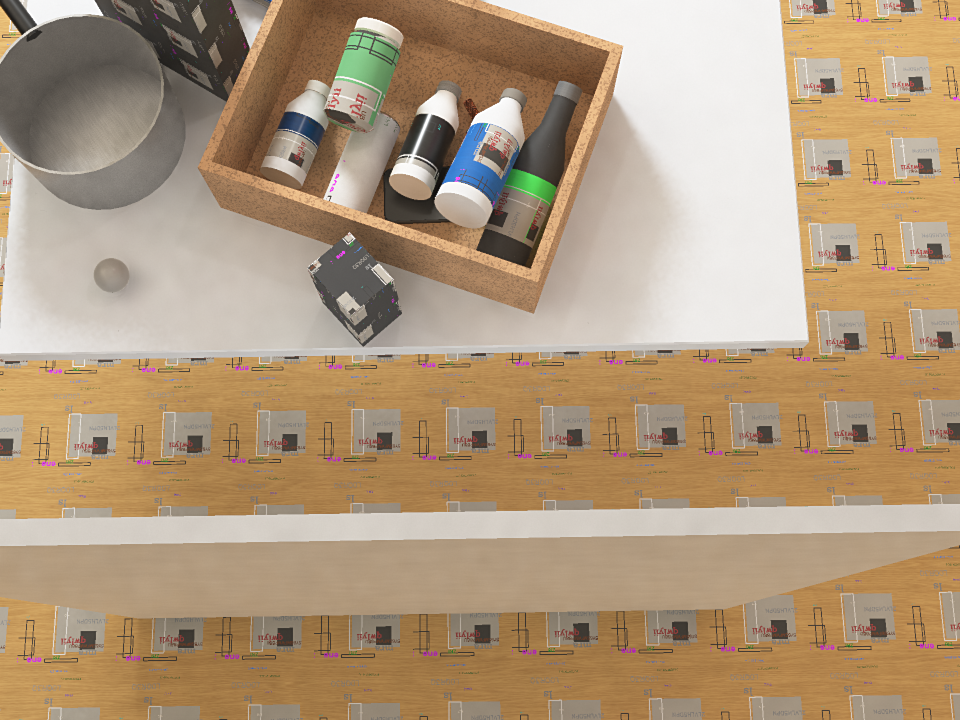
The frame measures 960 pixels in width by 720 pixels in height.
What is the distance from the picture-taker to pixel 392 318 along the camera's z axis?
142.8 centimetres

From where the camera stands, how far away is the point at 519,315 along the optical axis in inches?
56.71

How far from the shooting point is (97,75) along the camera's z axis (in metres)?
1.52

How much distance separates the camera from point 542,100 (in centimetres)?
150.5

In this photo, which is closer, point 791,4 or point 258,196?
point 258,196

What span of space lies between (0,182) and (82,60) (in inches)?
32.36

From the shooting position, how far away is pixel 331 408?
83.36 inches

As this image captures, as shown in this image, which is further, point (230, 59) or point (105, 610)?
point (105, 610)

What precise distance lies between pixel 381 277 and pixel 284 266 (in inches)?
7.53

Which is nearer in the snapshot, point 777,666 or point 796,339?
point 796,339

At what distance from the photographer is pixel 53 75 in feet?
4.91

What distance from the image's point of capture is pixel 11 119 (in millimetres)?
1446

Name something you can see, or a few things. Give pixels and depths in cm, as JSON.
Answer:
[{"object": "can", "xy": [363, 165], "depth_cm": 143.0}, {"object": "bottle", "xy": [427, 143], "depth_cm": 142.8}]

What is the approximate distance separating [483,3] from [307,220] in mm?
322

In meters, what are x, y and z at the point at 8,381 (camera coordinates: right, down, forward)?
(-0.822, 0.037, 2.134)

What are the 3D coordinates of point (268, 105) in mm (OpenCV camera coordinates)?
(-257, -309, 1485)

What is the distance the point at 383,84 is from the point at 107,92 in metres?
0.37

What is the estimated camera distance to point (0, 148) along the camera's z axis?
88.32 inches
